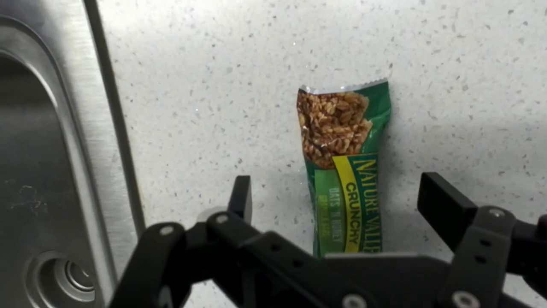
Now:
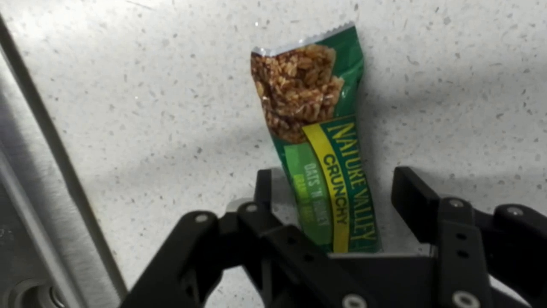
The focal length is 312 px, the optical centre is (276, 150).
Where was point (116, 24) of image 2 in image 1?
[193, 49]
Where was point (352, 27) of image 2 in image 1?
[385, 82]
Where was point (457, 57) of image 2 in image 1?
[470, 119]
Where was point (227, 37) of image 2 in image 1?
[281, 73]
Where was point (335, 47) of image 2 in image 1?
[369, 96]
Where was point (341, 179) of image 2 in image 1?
[358, 204]
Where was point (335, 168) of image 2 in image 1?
[355, 195]
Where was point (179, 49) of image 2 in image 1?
[240, 76]
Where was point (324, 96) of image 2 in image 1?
[354, 134]
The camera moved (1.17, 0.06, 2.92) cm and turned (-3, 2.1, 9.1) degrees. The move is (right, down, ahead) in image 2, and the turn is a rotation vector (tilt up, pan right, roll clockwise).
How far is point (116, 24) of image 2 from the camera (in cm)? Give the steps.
Same point in image 1: (193, 49)
Lens distortion: small
With the camera's turn undone = (193, 49) rotated by (3, -2.1, -9.1) degrees = (162, 45)
Shift in x = 162 - 116 = 46 px
Pixels from centre = 162 - 276 = -114 px
Depth = (focal length * move right - pixels from centre * move ahead) / shift = (312 * 1.17 - (-114) * 2.92) / 46 = (365.04 - (-332.88)) / 46 = 697.92 / 46 = 15.2 cm
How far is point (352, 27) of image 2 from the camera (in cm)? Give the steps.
Same point in image 1: (385, 82)
Lens distortion: small
With the camera's turn undone = (385, 82) rotated by (3, -2.1, -9.1) degrees = (360, 50)
Shift in y = 50 - 27 = 23 px
Pixels from centre = 50 - 150 = -100 px
Depth = (focal length * move down - pixels from centre * move ahead) / shift = (312 * 0.06 - (-100) * 2.92) / 23 = (18.72 - (-292)) / 23 = 310.72 / 23 = 13.5 cm
